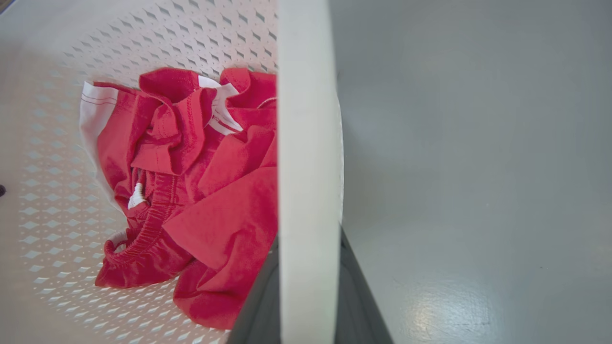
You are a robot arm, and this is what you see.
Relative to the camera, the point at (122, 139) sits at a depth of 21.7 centimetres.
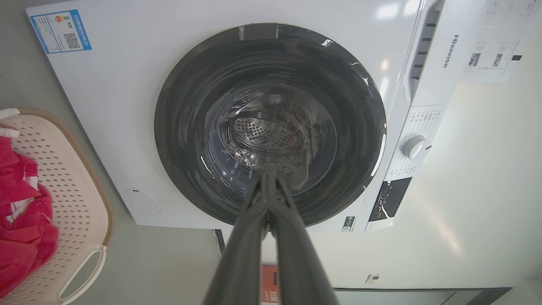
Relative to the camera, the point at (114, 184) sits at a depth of 63.5 centimetres.
